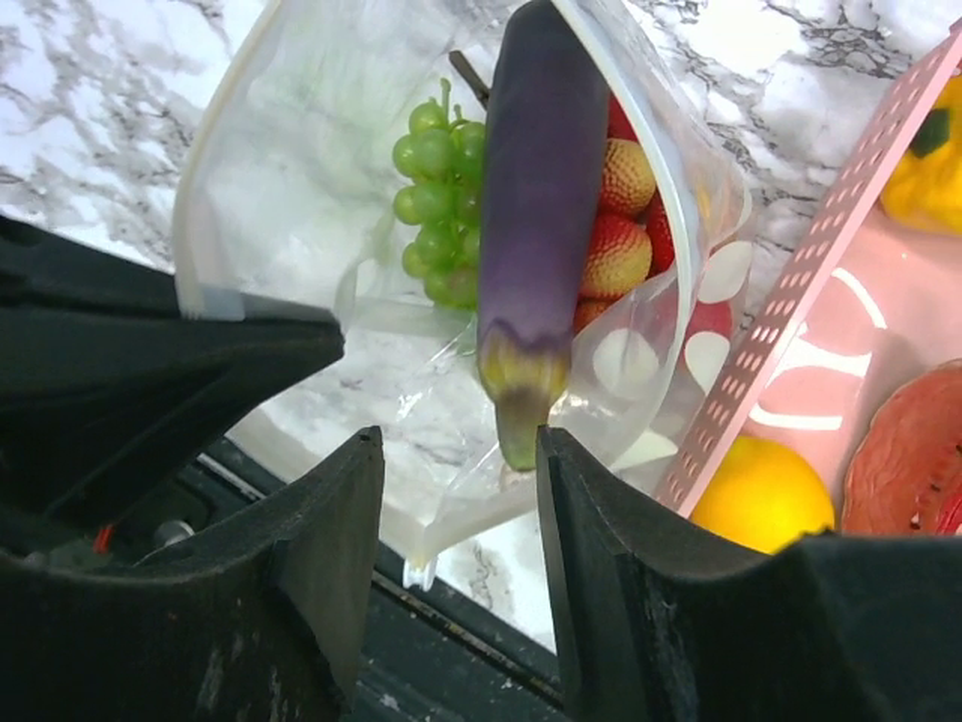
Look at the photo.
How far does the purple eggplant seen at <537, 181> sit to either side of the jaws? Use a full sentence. The horizontal offset in the image from the tool tip to the purple eggplant seen at <537, 181> is 0.025 m right.
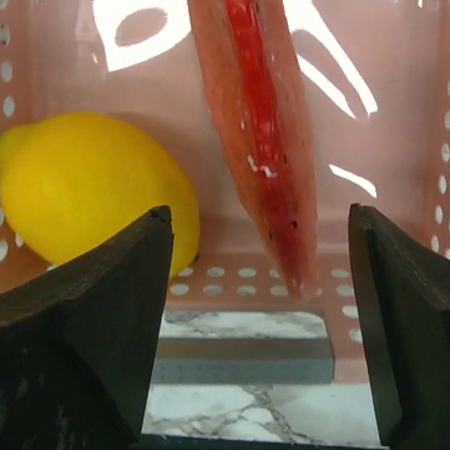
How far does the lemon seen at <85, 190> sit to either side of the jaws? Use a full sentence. The horizontal offset in the image from the tool tip to the lemon seen at <85, 190> is 0.066 m left.
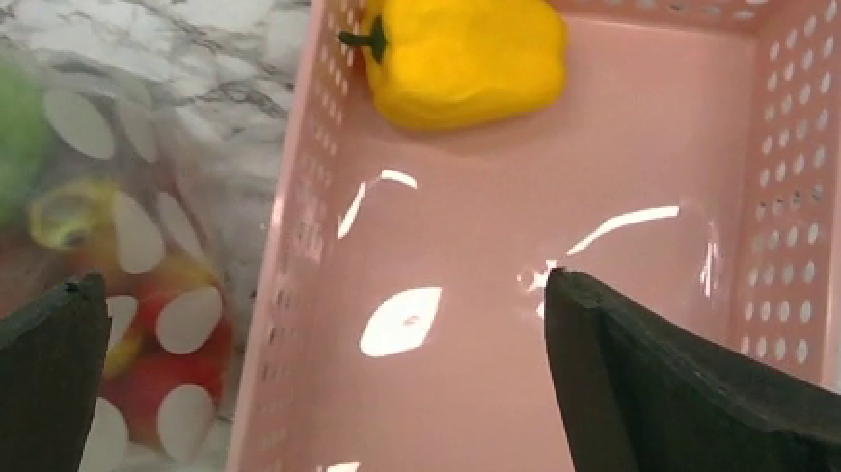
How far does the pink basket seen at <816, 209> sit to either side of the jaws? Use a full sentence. The horizontal offset in the image from the tool tip to the pink basket seen at <816, 209> is 0.179 m right.
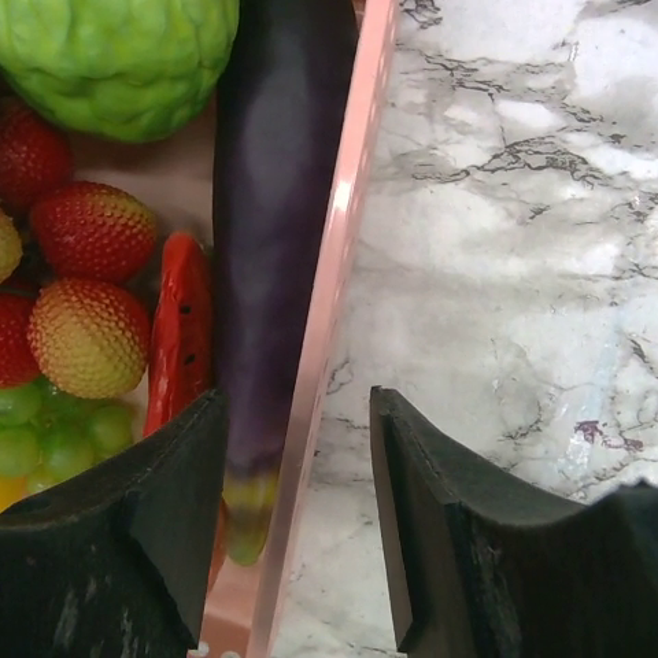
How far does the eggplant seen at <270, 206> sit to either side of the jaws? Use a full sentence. The horizontal offset in the image from the tool tip to the eggplant seen at <270, 206> is 0.010 m left.
